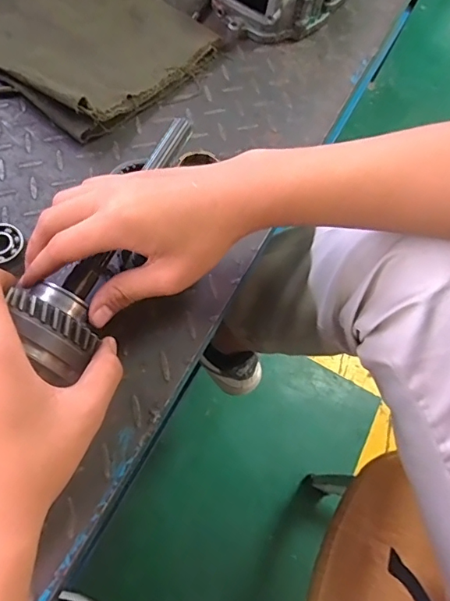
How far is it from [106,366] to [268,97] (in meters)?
0.351

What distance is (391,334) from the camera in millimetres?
403

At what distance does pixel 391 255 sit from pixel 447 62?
4.861 feet

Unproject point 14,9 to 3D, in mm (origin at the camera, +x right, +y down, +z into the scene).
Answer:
(-244, -337, 493)

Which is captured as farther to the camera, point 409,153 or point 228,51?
point 228,51

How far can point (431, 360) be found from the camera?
0.391m

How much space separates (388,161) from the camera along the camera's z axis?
316mm

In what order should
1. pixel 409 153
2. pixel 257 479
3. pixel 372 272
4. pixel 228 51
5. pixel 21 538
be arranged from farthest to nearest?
pixel 257 479 > pixel 228 51 > pixel 372 272 > pixel 409 153 > pixel 21 538

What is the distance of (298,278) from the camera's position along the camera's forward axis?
518mm

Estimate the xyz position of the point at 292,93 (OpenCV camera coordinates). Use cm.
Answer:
(7.4, -22.7, 50.1)

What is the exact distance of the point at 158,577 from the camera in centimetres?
89.0

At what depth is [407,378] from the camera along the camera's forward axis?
413 mm

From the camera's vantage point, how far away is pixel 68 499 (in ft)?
1.048

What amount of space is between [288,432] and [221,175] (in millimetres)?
831

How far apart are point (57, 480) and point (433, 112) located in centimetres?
149.8

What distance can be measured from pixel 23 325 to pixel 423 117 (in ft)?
4.803

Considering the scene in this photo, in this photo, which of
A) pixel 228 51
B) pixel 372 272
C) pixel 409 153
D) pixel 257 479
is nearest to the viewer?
pixel 409 153

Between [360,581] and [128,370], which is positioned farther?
[360,581]

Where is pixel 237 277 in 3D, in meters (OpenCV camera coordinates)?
(0.010, -0.021, 0.407)

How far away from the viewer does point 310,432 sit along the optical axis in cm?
105.3

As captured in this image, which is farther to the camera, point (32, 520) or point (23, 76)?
point (23, 76)

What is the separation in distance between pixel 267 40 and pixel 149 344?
15.27 inches

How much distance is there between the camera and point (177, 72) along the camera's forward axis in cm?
47.7
